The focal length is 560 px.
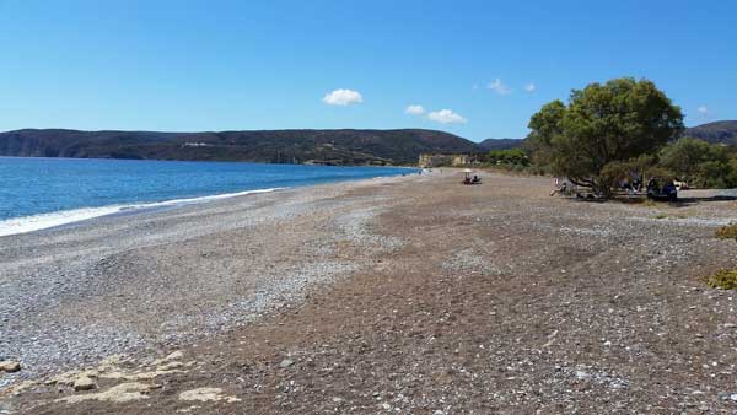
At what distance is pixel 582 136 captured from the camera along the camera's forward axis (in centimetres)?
3152

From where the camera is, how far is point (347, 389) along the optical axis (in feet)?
21.7

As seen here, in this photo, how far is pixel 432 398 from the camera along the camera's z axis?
623 centimetres

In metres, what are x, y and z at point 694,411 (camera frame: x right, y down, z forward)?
(3.26, 2.04, 5.62)

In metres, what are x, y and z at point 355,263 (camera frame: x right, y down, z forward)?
(-0.34, 1.48, 14.92)

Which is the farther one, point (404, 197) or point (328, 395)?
point (404, 197)

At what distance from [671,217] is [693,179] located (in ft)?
96.5

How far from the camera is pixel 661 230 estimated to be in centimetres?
1700

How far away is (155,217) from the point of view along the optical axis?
3027 centimetres

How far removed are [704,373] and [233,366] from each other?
5842 mm

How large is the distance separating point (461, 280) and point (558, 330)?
3929mm

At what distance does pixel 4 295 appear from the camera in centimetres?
1252

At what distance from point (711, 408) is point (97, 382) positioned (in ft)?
23.4

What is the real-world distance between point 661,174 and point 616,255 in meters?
16.9

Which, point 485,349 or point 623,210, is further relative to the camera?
point 623,210

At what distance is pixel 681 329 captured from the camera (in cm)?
802

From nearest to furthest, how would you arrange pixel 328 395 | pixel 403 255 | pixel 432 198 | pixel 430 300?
pixel 328 395 < pixel 430 300 < pixel 403 255 < pixel 432 198

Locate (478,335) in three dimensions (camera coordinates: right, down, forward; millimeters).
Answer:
(1646, 1922, 8414)

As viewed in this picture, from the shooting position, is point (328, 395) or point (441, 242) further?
point (441, 242)

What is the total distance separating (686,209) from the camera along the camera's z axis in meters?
24.7

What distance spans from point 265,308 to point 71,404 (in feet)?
14.7

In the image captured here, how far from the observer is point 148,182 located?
75.4m

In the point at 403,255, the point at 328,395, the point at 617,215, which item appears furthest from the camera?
the point at 617,215
